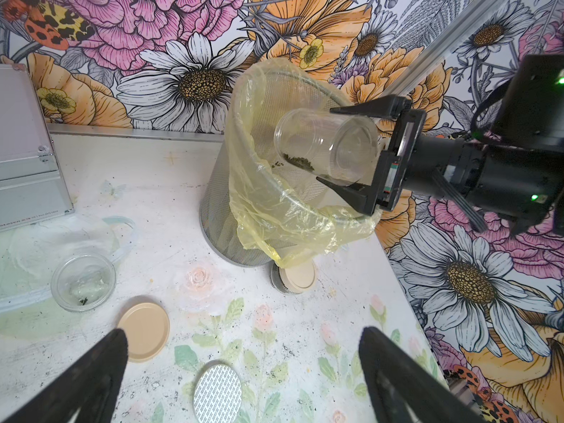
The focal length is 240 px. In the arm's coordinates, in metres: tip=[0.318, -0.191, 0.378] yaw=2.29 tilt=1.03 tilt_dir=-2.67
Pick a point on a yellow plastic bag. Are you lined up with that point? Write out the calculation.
Yellow plastic bag: at (282, 222)
Going straight down, the gripper lands at: (161, 348)
Gap right in the image ≈ 0.091 m
Gap up in the image ≈ 0.118 m
Image right, in the arm's axes = (cos(yaw), sin(yaw)) = (cos(2.29), sin(2.29)) = (-0.659, 0.752)
Image up, in the arm's axes = (-sin(yaw), cos(yaw)) = (-0.752, -0.659)
Move = gap right * image right + gap up * image up = 0.091 * (-0.659, 0.752) + 0.118 * (-0.752, -0.659) = (-0.149, -0.009) m
Target = tip + move = (0.318, -0.191) + (-0.149, -0.009) = (0.169, -0.200) m
Distance to move = sqrt((-0.149)^2 + (-0.009)^2) = 0.149 m
Lined up (within 0.02 m)? 0.149 >= 0.02, so no
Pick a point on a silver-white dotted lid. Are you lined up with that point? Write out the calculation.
Silver-white dotted lid: at (218, 394)
Going straight down, the gripper lands at: (161, 348)
Gap right in the image ≈ 0.099 m
Gap up in the image ≈ -0.061 m
Image right, in the arm's axes = (cos(yaw), sin(yaw)) = (cos(2.29), sin(2.29)) = (-0.659, 0.752)
Image up, in the arm's axes = (-sin(yaw), cos(yaw)) = (-0.752, -0.659)
Move = gap right * image right + gap up * image up = 0.099 * (-0.659, 0.752) + (-0.061) * (-0.752, -0.659) = (-0.019, 0.115) m
Target = tip + move = (0.318, -0.191) + (-0.019, 0.115) = (0.299, -0.076) m
Distance to move = sqrt((-0.019)^2 + 0.115^2) = 0.117 m
Lined up (within 0.02 m)? 0.117 >= 0.02, so no
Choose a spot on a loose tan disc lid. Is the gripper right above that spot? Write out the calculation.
Loose tan disc lid: at (143, 332)
Going straight down, the gripper lands at: (161, 348)
Gap right in the image ≈ -0.030 m
Gap up in the image ≈ 0.021 m
Image right, in the arm's axes = (cos(yaw), sin(yaw)) = (cos(2.29), sin(2.29)) = (-0.659, 0.752)
Image up, in the arm's axes = (-sin(yaw), cos(yaw)) = (-0.752, -0.659)
Move = gap right * image right + gap up * image up = -0.030 * (-0.659, 0.752) + 0.021 * (-0.752, -0.659) = (0.004, -0.036) m
Target = tip + move = (0.318, -0.191) + (0.004, -0.036) = (0.322, -0.227) m
Distance to move = sqrt(0.004^2 + (-0.036)^2) = 0.036 m
Lined up (within 0.02 m)? 0.036 >= 0.02, so no
